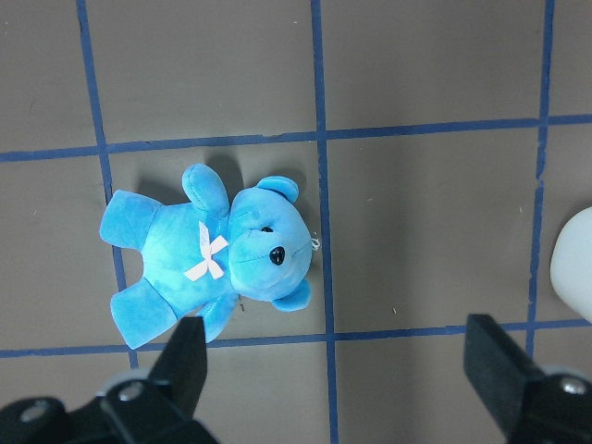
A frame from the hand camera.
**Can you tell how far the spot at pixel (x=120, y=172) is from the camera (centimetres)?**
~47 cm

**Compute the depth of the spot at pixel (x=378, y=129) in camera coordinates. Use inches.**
~18 in

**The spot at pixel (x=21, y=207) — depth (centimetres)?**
~47 cm

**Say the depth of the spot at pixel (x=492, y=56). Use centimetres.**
~45 cm

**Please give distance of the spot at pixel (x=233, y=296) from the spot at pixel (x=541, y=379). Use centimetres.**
~36 cm

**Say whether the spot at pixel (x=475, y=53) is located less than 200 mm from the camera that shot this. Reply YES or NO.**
NO

